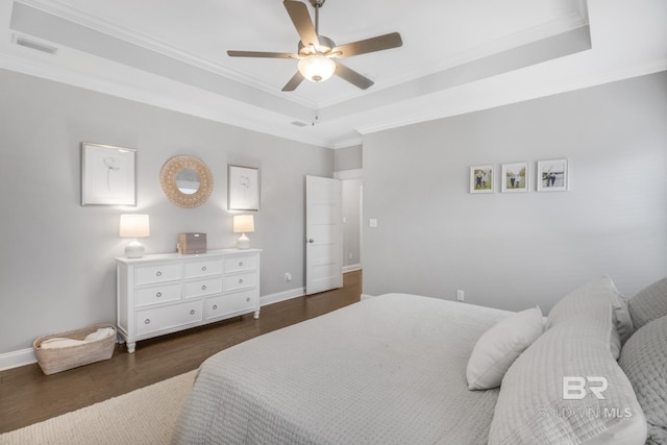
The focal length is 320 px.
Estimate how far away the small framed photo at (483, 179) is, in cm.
359.2
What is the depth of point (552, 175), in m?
3.148
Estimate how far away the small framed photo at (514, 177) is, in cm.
337.5
